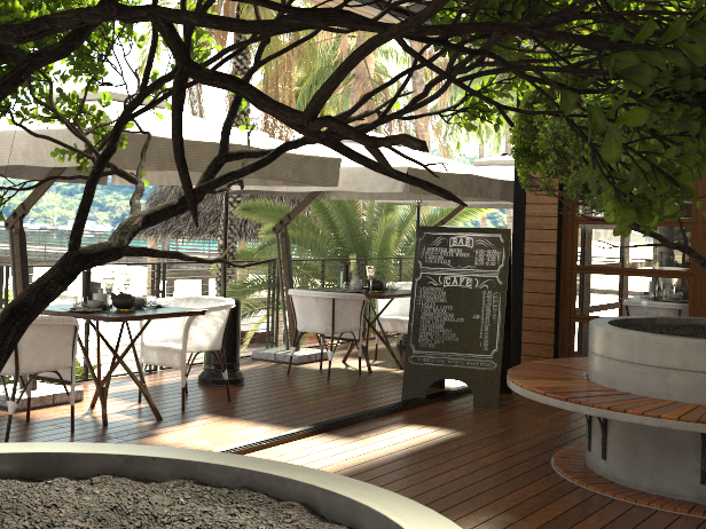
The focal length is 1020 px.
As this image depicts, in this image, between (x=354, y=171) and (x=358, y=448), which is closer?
(x=358, y=448)

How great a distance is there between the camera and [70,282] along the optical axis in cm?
176

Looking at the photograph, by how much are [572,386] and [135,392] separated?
3774 mm

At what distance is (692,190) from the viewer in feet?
4.01

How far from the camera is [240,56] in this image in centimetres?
1670

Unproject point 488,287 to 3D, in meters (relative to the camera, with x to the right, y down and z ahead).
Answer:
(1.08, 0.18, 8.17)

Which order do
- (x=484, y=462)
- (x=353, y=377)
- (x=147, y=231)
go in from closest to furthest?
(x=484, y=462)
(x=353, y=377)
(x=147, y=231)

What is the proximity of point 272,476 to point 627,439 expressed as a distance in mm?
3820

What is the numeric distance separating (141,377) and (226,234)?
6.20 feet

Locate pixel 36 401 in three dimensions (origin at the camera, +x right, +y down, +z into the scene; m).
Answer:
(-2.26, 0.98, 7.20)

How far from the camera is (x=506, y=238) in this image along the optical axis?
8.22m

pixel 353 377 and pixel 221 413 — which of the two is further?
pixel 353 377

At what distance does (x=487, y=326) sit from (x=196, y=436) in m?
2.68

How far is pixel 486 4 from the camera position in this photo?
2.11m

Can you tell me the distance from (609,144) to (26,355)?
230 inches

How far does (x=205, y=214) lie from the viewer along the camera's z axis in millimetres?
25635

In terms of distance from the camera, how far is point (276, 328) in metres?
10.7

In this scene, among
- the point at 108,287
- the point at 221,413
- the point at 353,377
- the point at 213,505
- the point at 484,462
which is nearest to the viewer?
the point at 213,505

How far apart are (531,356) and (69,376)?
4589mm

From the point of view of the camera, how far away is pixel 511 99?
2259 millimetres

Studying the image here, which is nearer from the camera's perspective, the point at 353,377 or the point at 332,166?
the point at 332,166

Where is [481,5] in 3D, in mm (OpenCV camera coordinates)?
(272, -548, 2139)

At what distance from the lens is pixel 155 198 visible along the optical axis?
89.0ft
